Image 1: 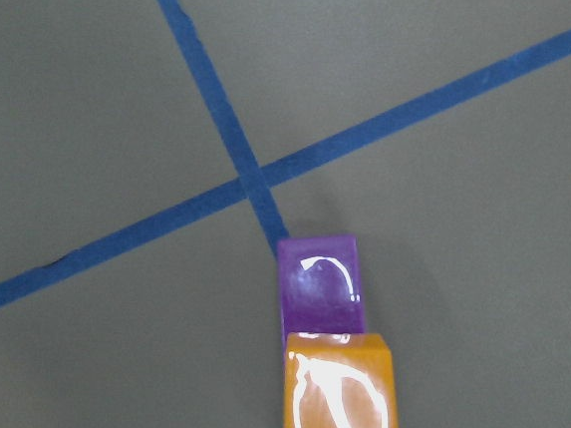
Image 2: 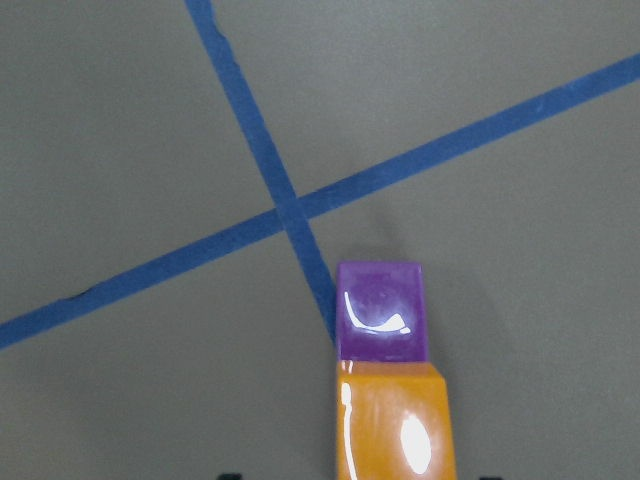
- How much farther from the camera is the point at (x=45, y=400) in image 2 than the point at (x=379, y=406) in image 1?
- 6.2 cm
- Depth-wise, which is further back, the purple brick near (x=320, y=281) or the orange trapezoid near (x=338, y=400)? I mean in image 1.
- the purple brick
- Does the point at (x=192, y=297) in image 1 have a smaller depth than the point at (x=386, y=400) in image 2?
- nope
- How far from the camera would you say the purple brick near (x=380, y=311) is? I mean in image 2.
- 17.2 cm
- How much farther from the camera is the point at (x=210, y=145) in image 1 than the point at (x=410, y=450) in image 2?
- 6.0 cm
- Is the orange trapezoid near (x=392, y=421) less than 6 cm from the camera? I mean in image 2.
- nope
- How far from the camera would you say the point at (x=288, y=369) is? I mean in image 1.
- 13.9 cm
